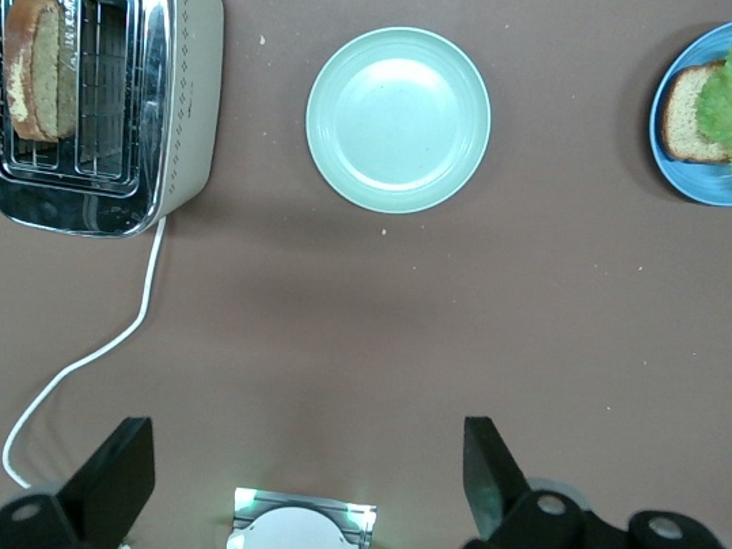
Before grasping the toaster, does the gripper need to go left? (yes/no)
Yes.
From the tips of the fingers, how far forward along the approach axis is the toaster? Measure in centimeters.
25.0 cm.
